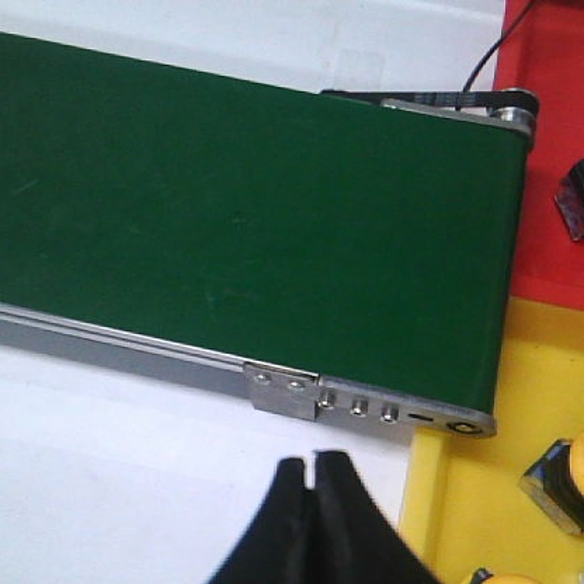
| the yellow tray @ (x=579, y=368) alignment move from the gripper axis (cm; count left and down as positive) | [-14, 8] |
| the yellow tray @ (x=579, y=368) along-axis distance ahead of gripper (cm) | 24 |
